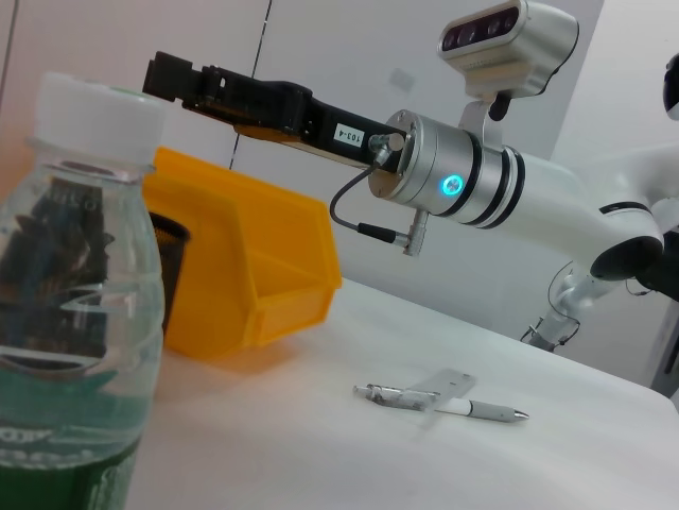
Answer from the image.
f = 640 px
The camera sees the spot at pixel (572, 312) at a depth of 180.7 centimeters.
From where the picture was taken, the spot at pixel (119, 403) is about 17.8 centimeters away.
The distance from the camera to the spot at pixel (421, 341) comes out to 65.3 centimeters.
